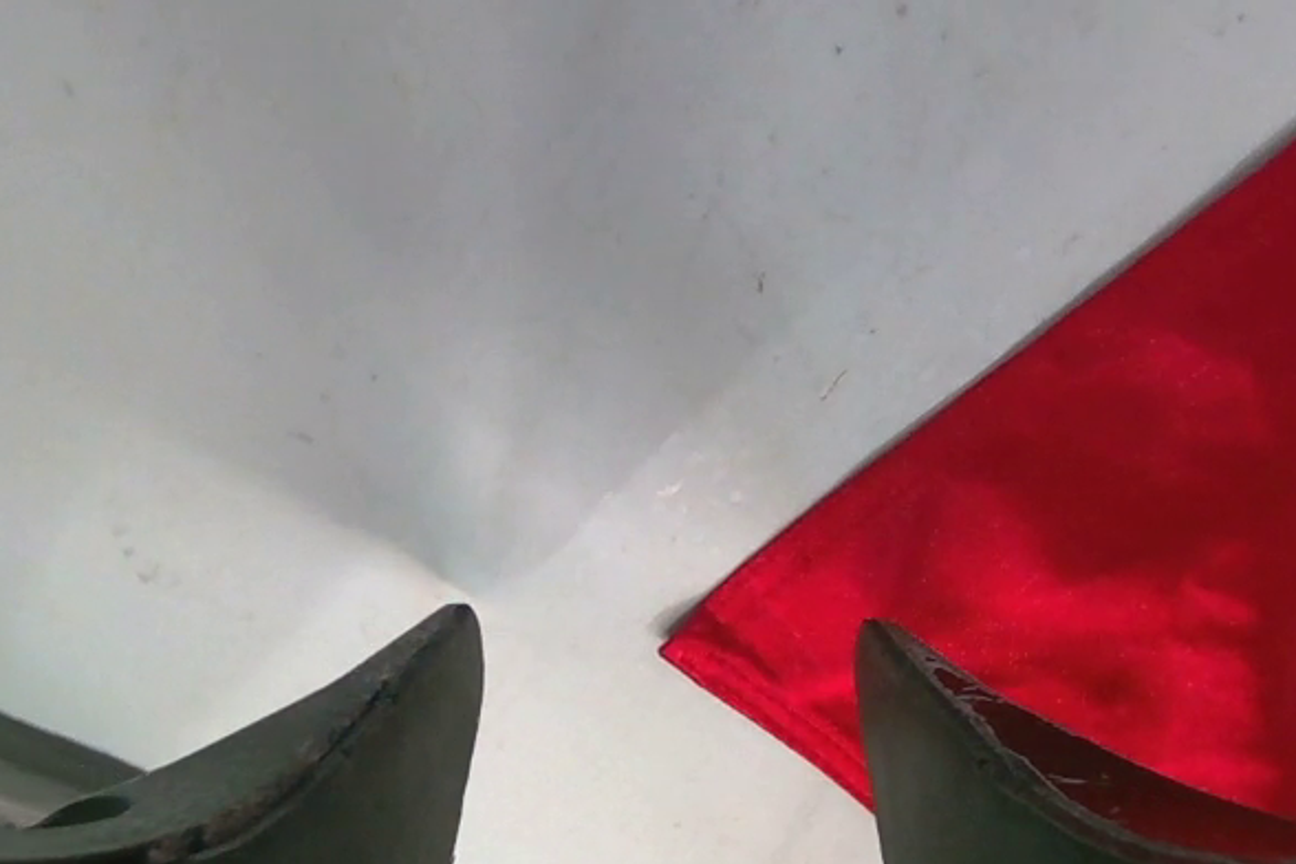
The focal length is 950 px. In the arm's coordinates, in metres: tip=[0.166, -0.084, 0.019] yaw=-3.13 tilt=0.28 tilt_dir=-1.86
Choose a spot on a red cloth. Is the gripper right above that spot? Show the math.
Red cloth: pixel (1233, 527)
Going straight down, the gripper lands at: (653, 587)
Offset right in the picture ≈ 0.101 m
Offset up in the picture ≈ 0.008 m
Picture right, in the arm's axes = (cos(yaw), sin(yaw)) = (cos(-3.13), sin(-3.13)) = (-1.000, -0.012)
Picture up, in the arm's axes = (-sin(yaw), cos(yaw)) = (0.012, -1.000)
Move = offset right × picture right + offset up × picture up = 0.101 × (-1.000, -0.012) + 0.008 × (0.012, -1.000) = (-0.101, -0.009) m
Target = tip + move = (0.166, -0.084) + (-0.101, -0.009) = (0.065, -0.093) m
Distance to move = √((-0.101)² + (-0.009)²) = 0.101 m
Lined up (within 0.02 m)? 0.101 ≥ 0.02, so no
